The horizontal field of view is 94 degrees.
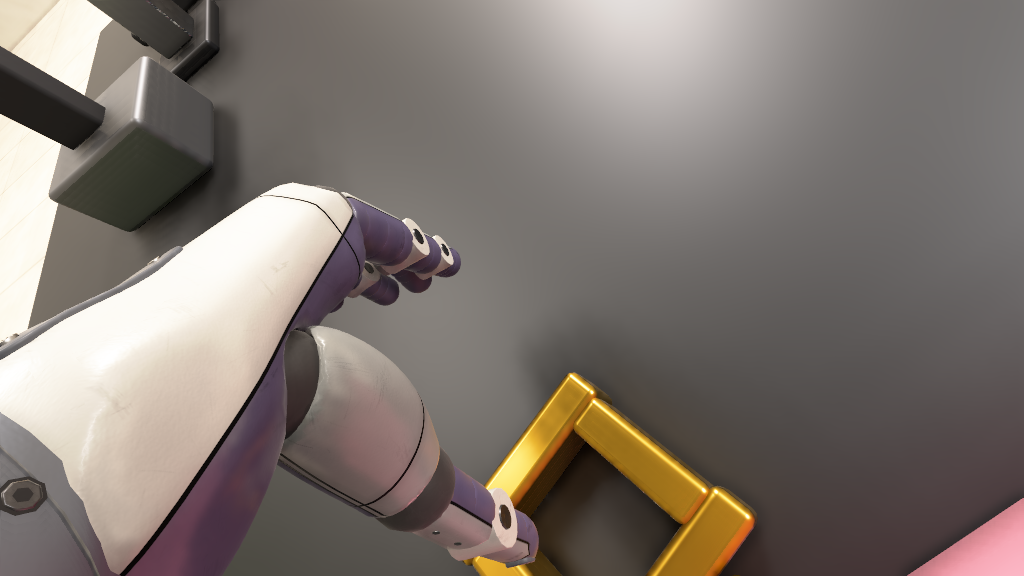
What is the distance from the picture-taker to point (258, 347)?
0.082 m

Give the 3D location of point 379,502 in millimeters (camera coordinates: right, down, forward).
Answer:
(-29, 47, 106)

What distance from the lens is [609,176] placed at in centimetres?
28.0

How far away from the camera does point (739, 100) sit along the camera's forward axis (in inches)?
10.24

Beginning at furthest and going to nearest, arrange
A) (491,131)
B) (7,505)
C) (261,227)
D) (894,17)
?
(491,131) → (894,17) → (261,227) → (7,505)

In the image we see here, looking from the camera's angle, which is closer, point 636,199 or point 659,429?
point 659,429

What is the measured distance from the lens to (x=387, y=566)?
25.4cm

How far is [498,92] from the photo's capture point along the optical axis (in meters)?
0.351

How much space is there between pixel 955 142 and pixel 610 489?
0.212m

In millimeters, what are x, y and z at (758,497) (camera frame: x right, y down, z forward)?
(98, 83, 192)

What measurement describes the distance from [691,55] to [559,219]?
0.125 m

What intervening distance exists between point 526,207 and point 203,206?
37.8cm

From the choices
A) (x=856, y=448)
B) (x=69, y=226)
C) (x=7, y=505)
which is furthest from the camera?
(x=69, y=226)

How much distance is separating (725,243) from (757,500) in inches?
4.53

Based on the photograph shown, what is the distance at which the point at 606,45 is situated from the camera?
0.319m

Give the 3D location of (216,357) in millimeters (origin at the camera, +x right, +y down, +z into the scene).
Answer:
(-46, 11, 75)

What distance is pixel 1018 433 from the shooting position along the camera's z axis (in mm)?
165

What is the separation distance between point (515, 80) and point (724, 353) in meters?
0.240

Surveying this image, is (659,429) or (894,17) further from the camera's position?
(894,17)

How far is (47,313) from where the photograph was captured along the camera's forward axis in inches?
22.48

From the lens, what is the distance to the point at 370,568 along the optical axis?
0.258 metres

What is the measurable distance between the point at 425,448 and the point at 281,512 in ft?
0.815

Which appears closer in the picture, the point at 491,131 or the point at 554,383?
the point at 554,383
